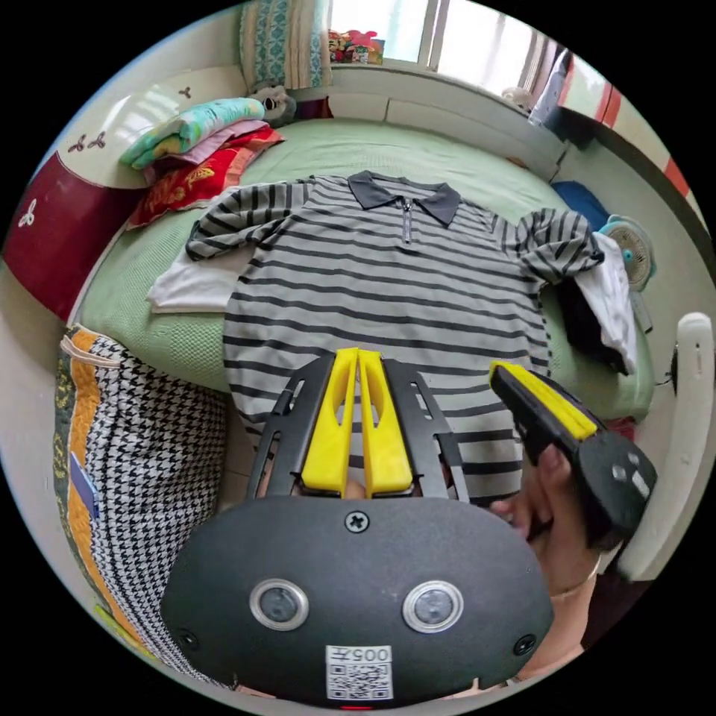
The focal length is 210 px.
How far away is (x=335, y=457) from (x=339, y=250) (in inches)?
13.41

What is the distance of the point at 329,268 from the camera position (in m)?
0.315

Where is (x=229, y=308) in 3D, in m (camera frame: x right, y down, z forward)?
(-0.200, -0.085, 0.279)

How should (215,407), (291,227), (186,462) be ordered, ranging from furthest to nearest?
(215,407) > (186,462) > (291,227)

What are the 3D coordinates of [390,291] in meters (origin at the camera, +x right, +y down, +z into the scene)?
(0.046, -0.112, 0.310)

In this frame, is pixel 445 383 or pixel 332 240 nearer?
pixel 445 383

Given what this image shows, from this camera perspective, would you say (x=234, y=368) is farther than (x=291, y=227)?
No

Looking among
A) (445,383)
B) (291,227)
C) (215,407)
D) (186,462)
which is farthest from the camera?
(215,407)

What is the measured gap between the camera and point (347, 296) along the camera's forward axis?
0.304 metres

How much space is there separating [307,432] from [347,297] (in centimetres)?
25.9

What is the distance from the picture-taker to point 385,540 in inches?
1.67

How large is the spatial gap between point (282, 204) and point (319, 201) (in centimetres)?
7.9

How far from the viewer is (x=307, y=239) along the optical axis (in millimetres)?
325

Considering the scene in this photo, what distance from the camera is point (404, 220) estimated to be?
36.2 cm

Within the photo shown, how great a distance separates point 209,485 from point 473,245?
943 millimetres

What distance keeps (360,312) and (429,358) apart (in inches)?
4.62

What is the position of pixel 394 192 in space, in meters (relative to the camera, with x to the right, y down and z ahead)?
(0.081, -0.404, 0.395)

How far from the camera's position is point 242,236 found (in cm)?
27.7

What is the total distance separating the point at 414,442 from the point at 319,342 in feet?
0.730

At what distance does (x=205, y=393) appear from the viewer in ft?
1.569

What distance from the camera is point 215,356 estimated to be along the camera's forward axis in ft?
0.918

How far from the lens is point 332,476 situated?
0.208ft

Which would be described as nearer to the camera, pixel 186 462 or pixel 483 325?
pixel 483 325
